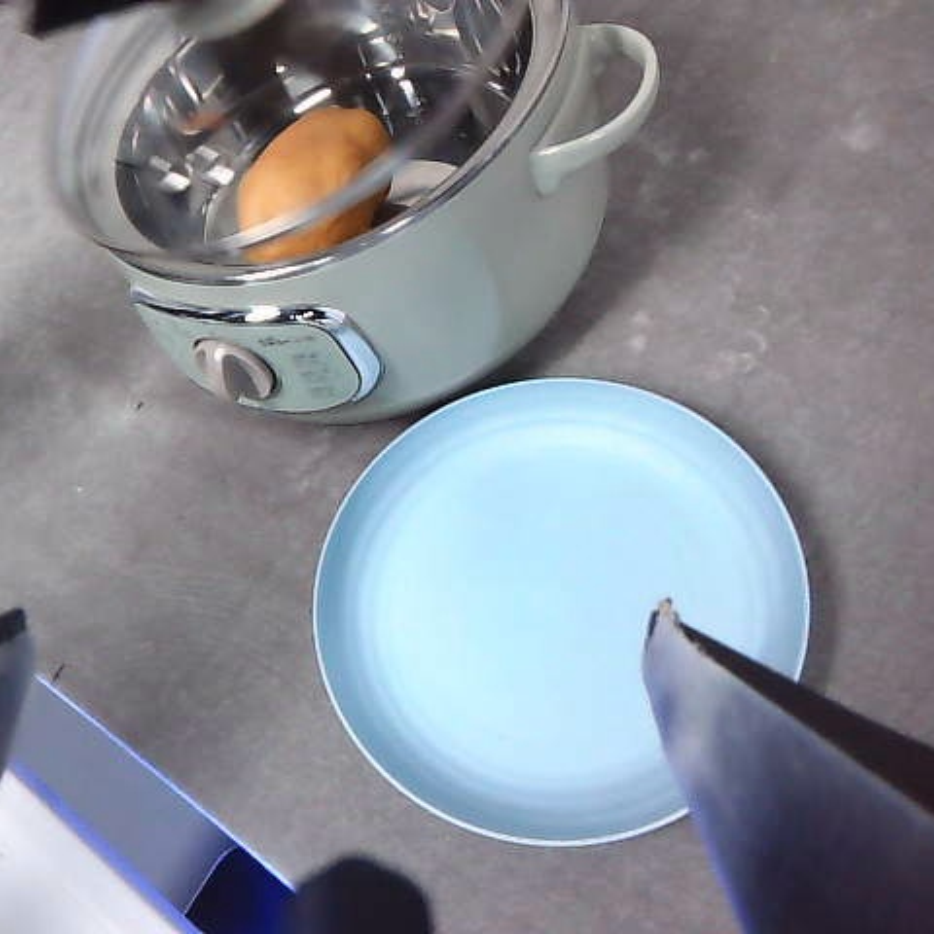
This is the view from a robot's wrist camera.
To hold on to the tan potato located at <312, 179> with a single half-width crop, which side should I cut away, right or left?
right
After turning the printed photo 180 degrees, which side of the tan potato located at <312, 179> is the steamer located at <464, 273> on, left or right?
left
